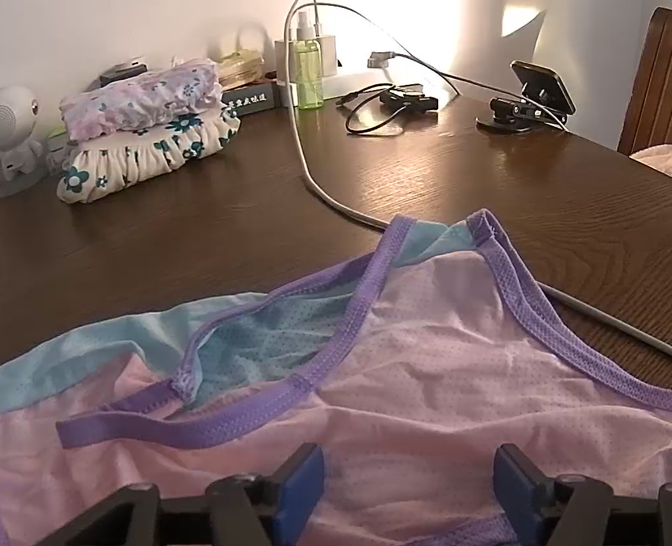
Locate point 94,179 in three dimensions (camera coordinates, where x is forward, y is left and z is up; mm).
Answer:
(390, 215, 88)

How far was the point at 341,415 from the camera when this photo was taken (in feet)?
0.578

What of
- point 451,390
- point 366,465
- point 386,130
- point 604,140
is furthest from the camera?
point 604,140

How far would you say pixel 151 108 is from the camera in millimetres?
389

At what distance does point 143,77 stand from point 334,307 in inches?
13.12

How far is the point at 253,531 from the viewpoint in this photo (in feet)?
0.243

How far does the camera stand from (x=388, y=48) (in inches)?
28.22

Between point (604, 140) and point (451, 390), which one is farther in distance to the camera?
point (604, 140)

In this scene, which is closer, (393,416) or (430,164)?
(393,416)

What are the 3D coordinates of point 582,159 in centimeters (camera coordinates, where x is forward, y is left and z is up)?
(40.1, -22.1, 11.1)

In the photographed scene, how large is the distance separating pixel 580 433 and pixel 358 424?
83 millimetres

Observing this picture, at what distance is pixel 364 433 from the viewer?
0.170 meters

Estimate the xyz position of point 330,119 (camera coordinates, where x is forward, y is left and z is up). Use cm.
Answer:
(52.9, 1.0, 17.2)

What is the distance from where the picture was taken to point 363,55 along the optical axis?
2.209 ft

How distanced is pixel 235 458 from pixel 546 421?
11.5 centimetres

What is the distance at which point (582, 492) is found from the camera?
85 mm

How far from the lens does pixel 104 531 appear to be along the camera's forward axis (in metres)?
0.076

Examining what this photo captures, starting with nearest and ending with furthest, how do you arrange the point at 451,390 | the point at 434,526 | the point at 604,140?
the point at 434,526 → the point at 451,390 → the point at 604,140

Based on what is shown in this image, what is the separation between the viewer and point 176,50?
59.9 centimetres

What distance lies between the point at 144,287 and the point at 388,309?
15.1 cm

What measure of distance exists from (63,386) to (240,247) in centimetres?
13.9

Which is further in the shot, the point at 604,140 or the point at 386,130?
the point at 604,140

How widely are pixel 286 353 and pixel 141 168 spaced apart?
0.286 meters
